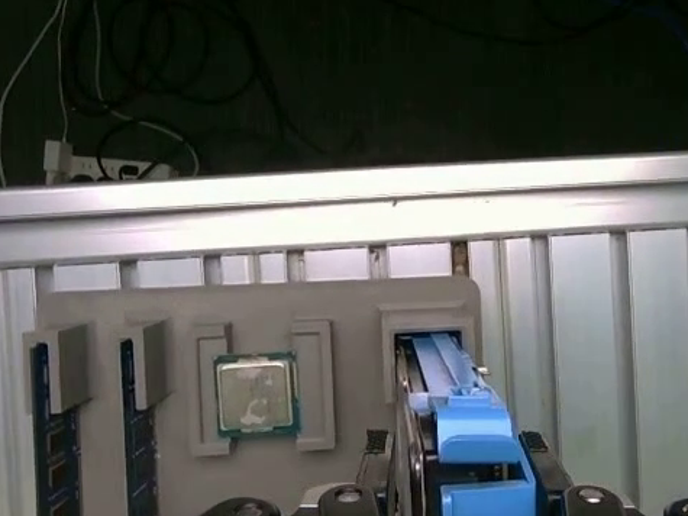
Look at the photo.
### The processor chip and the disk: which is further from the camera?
processor chip

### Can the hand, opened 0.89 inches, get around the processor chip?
no

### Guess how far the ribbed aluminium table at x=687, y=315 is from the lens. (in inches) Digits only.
11

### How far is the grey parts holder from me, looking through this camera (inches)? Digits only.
10

